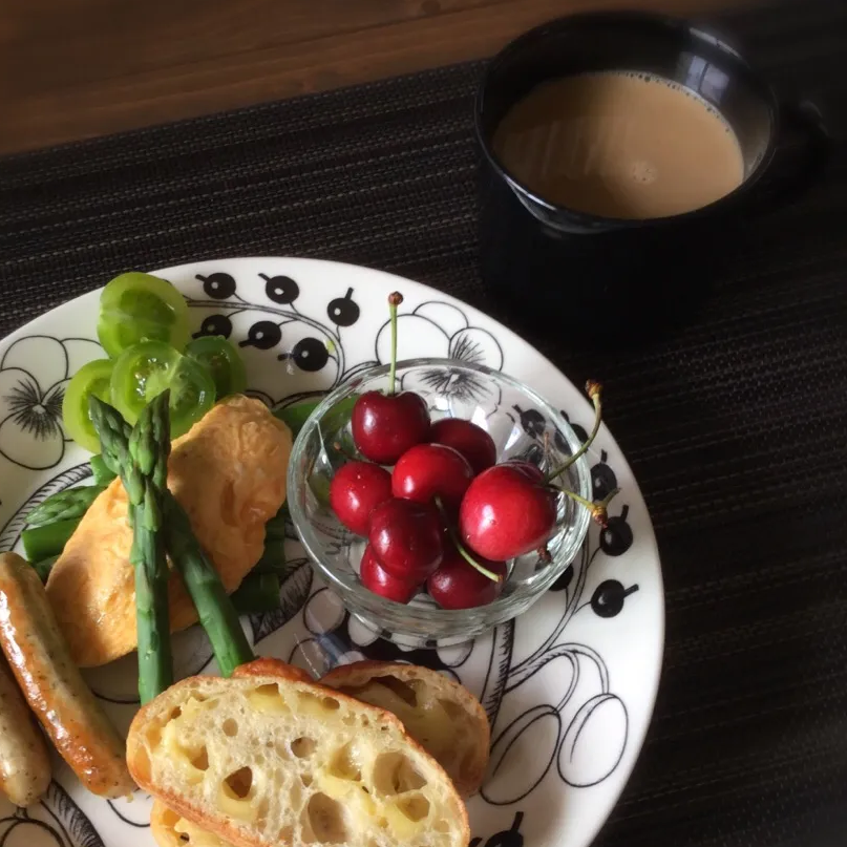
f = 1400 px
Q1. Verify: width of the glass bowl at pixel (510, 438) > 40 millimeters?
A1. yes

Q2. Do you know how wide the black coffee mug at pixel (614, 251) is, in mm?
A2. around 97 millimeters

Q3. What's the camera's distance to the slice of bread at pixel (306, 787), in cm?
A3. around 39.7 centimeters

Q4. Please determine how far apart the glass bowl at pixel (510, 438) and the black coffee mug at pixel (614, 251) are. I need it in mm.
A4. around 70 millimeters

